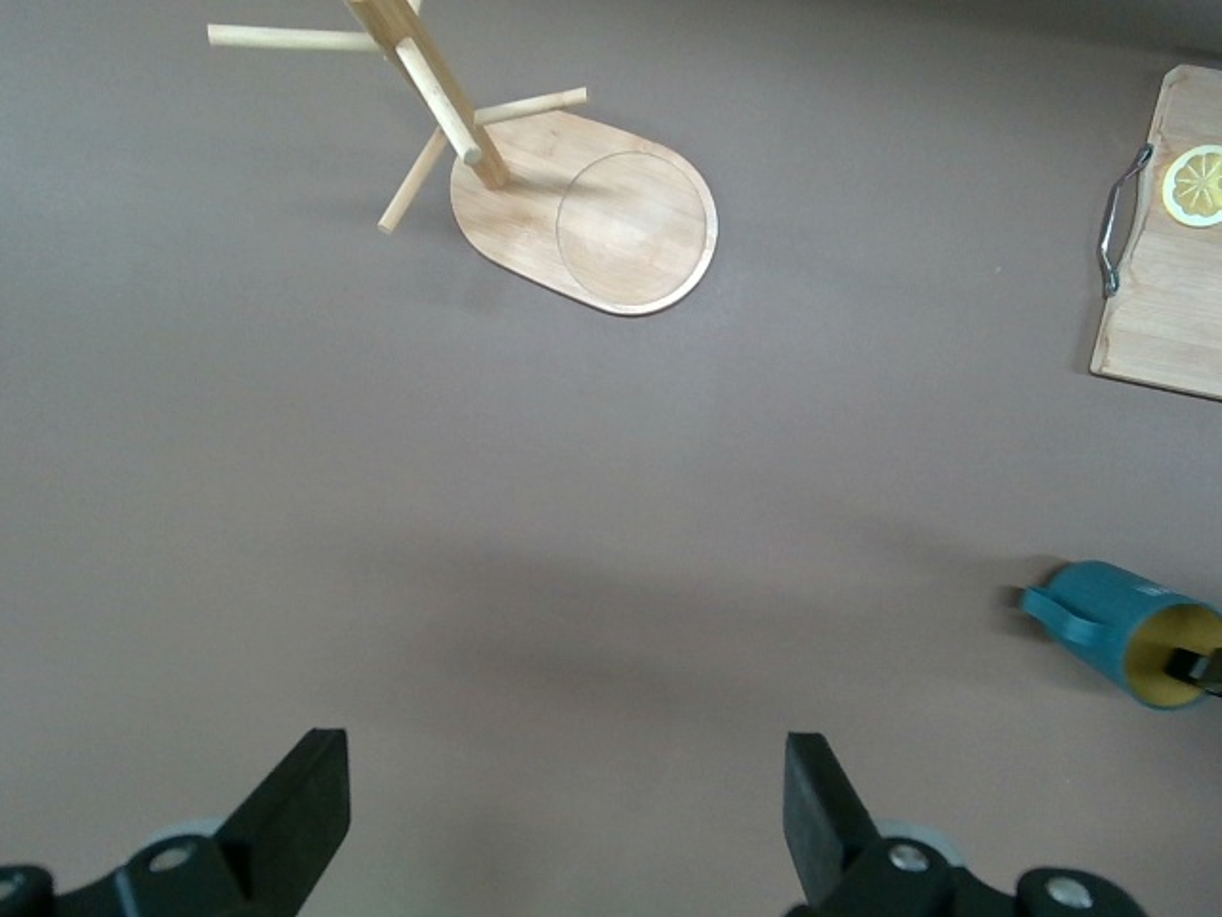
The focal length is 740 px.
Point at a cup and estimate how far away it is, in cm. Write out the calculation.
Pixel: (1117, 616)
Opposite edges: (1107, 678), (1148, 579)
Size in the image = sqrt((1148 - 1107)^2 + (678 - 579)^2) = 107 px
Physical size ≈ 7.4 cm
Distance from the camera = focal length * physical size / size in the image = 740 * 7.4 / 107 = 51.2 cm
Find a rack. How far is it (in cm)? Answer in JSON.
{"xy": [611, 230], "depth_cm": 58.4}
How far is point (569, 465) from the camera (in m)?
0.611
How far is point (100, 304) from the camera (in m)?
0.612
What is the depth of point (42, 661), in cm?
64.4
